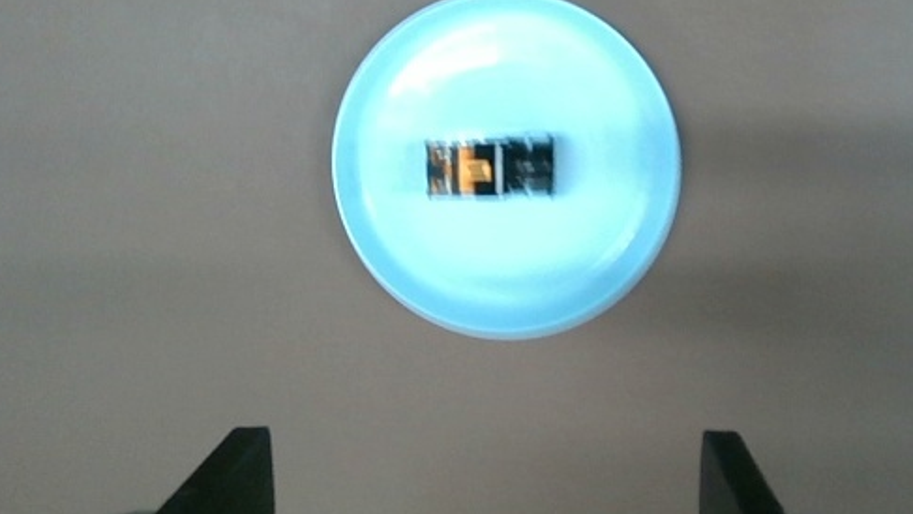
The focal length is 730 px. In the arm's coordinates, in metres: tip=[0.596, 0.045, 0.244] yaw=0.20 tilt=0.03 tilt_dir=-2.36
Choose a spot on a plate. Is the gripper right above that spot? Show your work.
Plate: pixel (510, 282)
Going straight down, the gripper lands at: (526, 260)
Error right in the image ≈ -0.010 m
Error up in the image ≈ -0.012 m
Image right, in the arm's axes = (cos(yaw), sin(yaw)) = (cos(0.20), sin(0.20)) = (0.980, 0.199)
Image up, in the arm's axes = (-sin(yaw), cos(yaw)) = (-0.199, 0.980)
Move = error right × image right + error up × image up = -0.010 × (0.980, 0.199) + (-0.012) × (-0.199, 0.980) = (-0.007, -0.014) m
Goal = tip + move = (0.596, 0.045) + (-0.007, -0.014) = (0.589, 0.031) m
Distance to move = √((-0.007)² + (-0.014)²) = 0.016 m
Lined up (within 0.02 m)? 0.016 < 0.02, so yes
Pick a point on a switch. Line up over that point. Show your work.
Switch: pixel (486, 169)
Going straight down, the gripper lands at: (526, 260)
Error right in the image ≈ -0.019 m
Error up in the image ≈ 0.053 m
Image right, in the arm's axes = (cos(yaw), sin(yaw)) = (cos(0.20), sin(0.20)) = (0.980, 0.199)
Image up, in the arm's axes = (-sin(yaw), cos(yaw)) = (-0.199, 0.980)
Move = error right × image right + error up × image up = -0.019 × (0.980, 0.199) + 0.053 × (-0.199, 0.980) = (-0.029, 0.048) m
Goal = tip + move = (0.596, 0.045) + (-0.029, 0.048) = (0.567, 0.093) m
Distance to move = √((-0.029)² + 0.048²) = 0.056 m
Lined up already (within 0.02 m)? 0.056 ≥ 0.02, so no
